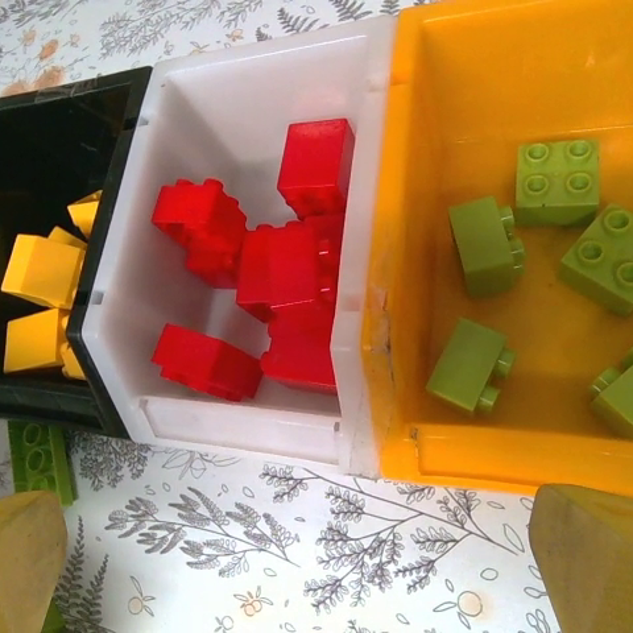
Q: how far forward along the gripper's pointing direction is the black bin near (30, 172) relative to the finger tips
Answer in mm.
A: Around 257 millimetres forward.
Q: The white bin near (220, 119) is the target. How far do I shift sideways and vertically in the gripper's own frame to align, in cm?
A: The in-plane displacement from the gripper axis to the white bin near (220, 119) amounts to 3.6 centimetres left and 5.1 centimetres up.
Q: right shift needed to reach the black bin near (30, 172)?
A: no
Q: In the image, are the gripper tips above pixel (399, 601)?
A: Yes.
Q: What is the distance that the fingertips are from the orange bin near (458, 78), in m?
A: About 0.197 metres.
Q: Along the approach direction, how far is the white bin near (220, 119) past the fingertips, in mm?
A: About 218 millimetres, forward only.
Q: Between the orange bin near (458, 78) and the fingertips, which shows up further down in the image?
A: The fingertips are further down in the image.
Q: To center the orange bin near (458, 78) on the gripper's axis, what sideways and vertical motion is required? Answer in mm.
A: It's 71 millimetres right and 71 millimetres up in the gripper's frame.
